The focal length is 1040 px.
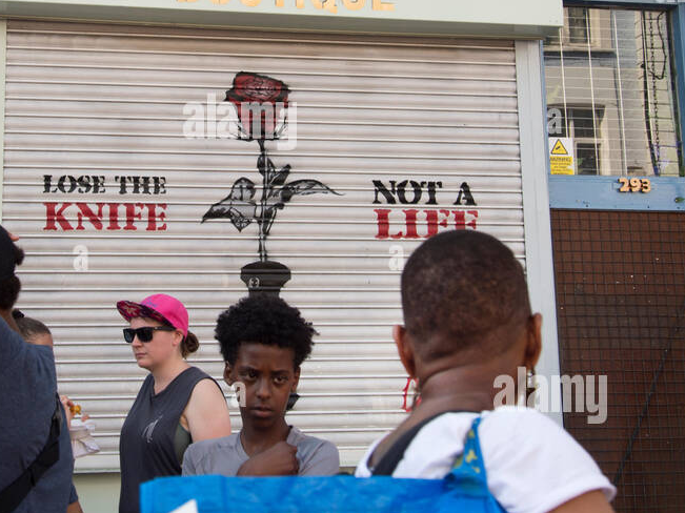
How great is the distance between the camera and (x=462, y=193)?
312 inches

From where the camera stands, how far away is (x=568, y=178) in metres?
8.20

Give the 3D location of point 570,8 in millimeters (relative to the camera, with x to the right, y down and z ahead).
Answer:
(1841, -2010, 8479)

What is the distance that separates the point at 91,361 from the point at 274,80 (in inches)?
96.3

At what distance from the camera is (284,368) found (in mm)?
4358

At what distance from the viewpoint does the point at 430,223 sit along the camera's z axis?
7807 mm

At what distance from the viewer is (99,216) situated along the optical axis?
23.3 ft

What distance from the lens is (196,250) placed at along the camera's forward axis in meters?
7.29

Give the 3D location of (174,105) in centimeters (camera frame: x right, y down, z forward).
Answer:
(-122, -109, 741)

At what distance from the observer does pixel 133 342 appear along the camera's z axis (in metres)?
5.06

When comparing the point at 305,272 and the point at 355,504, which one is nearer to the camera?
the point at 355,504

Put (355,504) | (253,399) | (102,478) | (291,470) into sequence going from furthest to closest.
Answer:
(102,478) > (253,399) > (291,470) > (355,504)

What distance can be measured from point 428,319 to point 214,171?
5.53m

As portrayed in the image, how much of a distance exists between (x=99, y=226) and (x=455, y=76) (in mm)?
2967

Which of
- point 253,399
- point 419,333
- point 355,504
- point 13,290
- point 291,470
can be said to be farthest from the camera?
point 253,399

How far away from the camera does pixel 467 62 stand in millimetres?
8063

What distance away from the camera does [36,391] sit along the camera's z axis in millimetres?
2565

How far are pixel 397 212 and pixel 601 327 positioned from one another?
5.70ft

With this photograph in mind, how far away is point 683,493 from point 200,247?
13.0ft

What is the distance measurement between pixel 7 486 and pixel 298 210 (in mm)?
5085

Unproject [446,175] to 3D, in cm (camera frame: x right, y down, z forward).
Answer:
(78, -62, 794)

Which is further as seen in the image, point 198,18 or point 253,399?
point 198,18

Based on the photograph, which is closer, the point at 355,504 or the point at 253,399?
the point at 355,504
